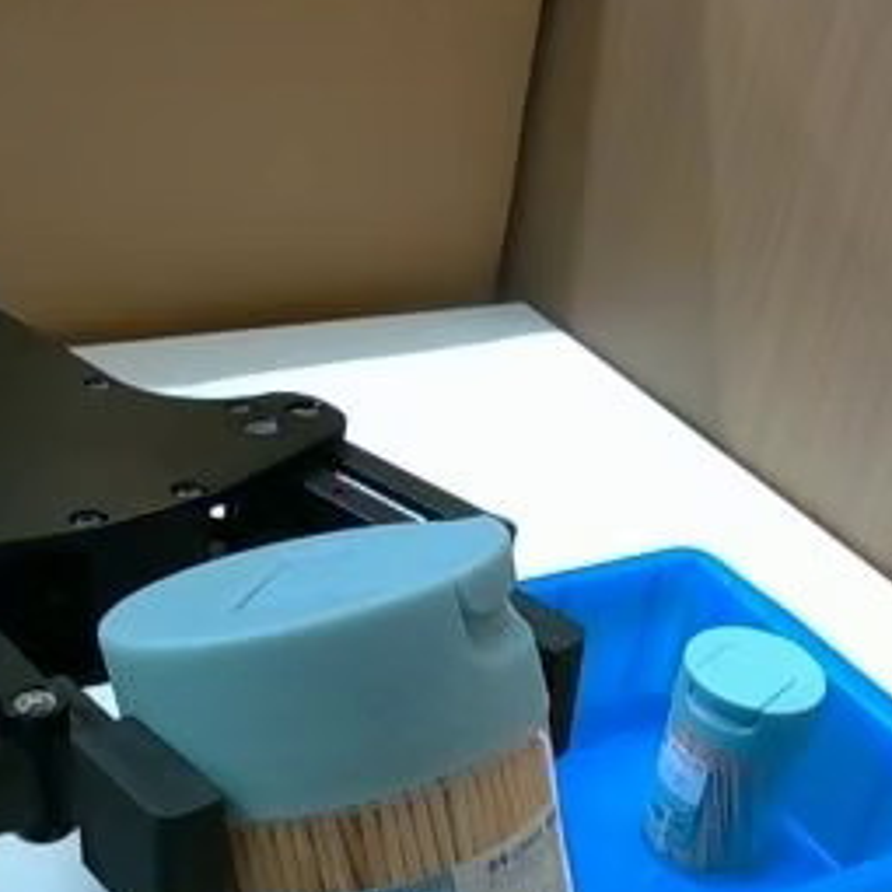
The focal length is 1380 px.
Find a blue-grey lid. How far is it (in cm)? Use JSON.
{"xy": [334, 669], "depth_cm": 13.9}
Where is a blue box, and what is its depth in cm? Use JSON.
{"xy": [876, 816], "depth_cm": 48.4}
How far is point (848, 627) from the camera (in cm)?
65.2
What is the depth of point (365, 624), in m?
0.139
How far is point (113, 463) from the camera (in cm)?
19.9
